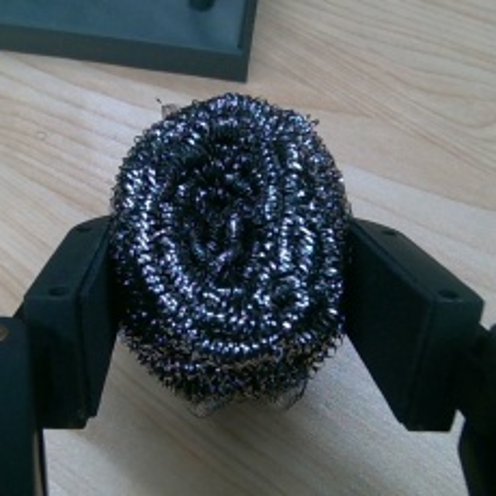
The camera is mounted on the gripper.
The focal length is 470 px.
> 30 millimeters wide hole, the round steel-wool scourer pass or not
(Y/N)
N
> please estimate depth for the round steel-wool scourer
about 86 millimeters
